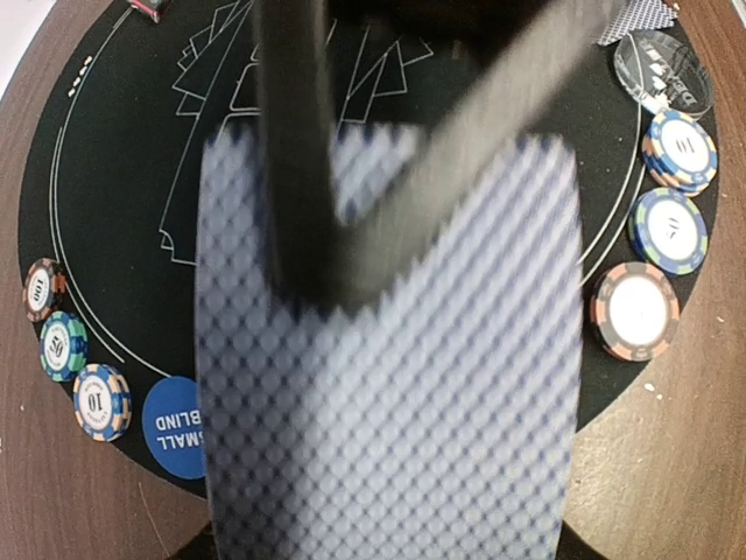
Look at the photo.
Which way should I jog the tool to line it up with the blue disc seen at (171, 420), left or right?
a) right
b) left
b
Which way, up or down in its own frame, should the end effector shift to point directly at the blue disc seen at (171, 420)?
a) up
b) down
b
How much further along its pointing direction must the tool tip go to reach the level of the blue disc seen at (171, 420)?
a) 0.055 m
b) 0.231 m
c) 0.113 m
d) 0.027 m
a
